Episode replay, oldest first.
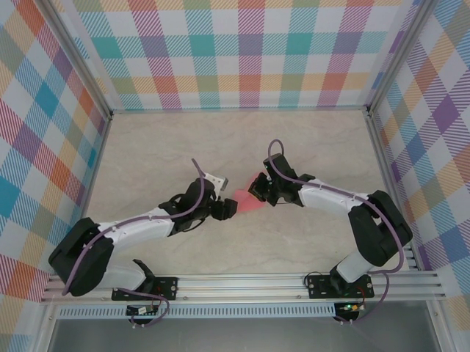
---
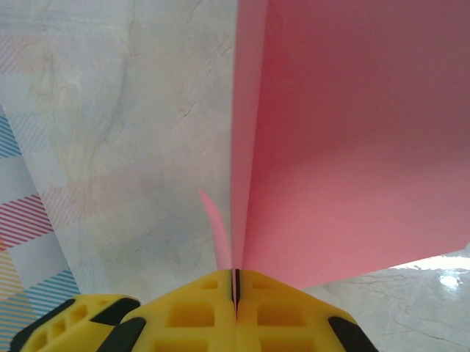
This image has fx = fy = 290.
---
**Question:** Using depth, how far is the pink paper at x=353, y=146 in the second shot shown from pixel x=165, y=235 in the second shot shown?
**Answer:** About 19.5 cm.

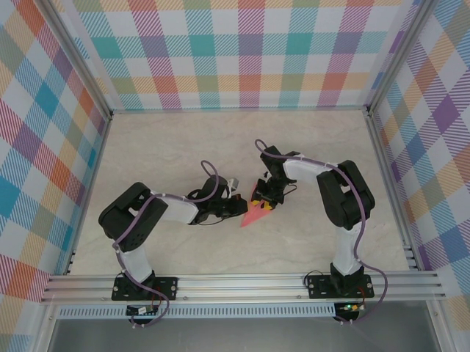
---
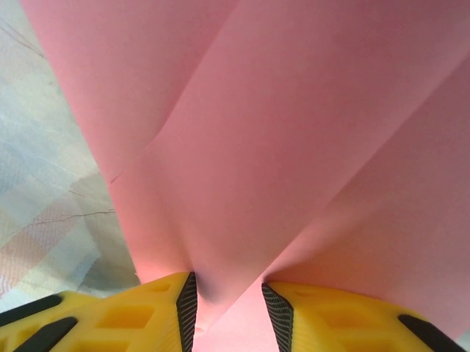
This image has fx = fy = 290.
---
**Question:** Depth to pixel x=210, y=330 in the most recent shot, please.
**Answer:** About 11.9 cm.

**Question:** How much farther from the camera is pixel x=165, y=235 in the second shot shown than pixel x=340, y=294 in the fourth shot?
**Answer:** 19.5 cm.

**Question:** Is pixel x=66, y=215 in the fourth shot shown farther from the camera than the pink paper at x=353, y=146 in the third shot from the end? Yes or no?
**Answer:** No.

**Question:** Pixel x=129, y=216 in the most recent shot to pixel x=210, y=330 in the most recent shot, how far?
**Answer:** About 6.7 cm.

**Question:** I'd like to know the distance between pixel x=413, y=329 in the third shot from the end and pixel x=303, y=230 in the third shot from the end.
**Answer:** About 6.8 cm.

